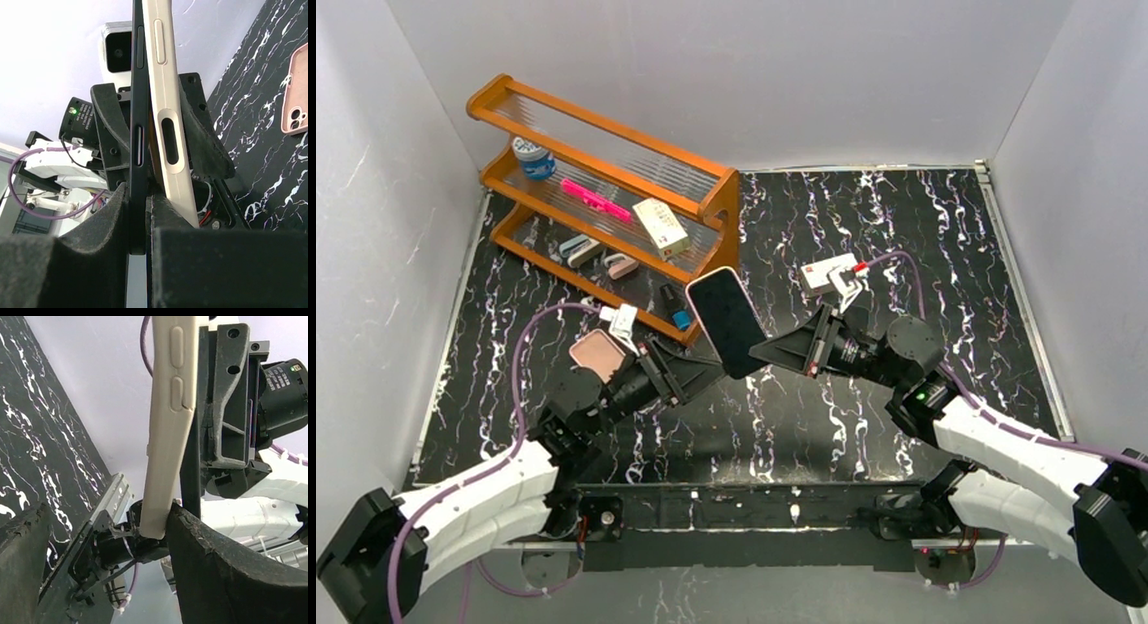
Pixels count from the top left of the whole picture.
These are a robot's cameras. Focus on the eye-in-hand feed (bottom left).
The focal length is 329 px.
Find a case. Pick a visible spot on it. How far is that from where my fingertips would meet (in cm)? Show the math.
Where the fingertips would meet: at (107, 510), depth ≈ 14.9 cm
Case: at (165, 437), depth ≈ 11.3 cm
Forward = object depth - fingertip depth = 11.3 - 14.9 = -3.6 cm
Right of the fingertips ≈ 2.1 cm
Down from the fingertips ≈ -2.9 cm
Total distance = √(forward² + right² + down²) = √((-3.6)² + 2.1² + (-2.9)²) = 5.1 cm
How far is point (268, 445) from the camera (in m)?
0.332
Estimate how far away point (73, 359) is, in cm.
72.9
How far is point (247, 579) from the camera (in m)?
0.064
